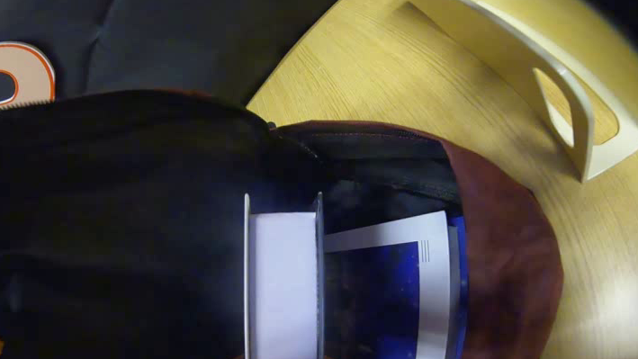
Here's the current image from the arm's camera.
In three-dimensional space, how far apart are pixel (378, 197) and pixel (478, 282)?
1. 0.057 m
2. 0.113 m
2
Relative to the camera, is pixel (478, 282) farther off than pixel (489, 133)?
1. No
2. Yes
1
Estimate depth: pixel (378, 197).
1. 1.695 m
2. 0.888 m
3. 0.243 m
4. 0.465 m
3
Check whether the distance from the camera to pixel (425, 273) exceeds 0.4 m.
1. Yes
2. No
2
What's the range from the camera to pixel (327, 84)?
1. 0.738 m
2. 0.390 m
3. 0.206 m
4. 0.109 m
2
Which sits in front relative to the camera, pixel (320, 29) or pixel (405, 192)?
1. pixel (320, 29)
2. pixel (405, 192)
2
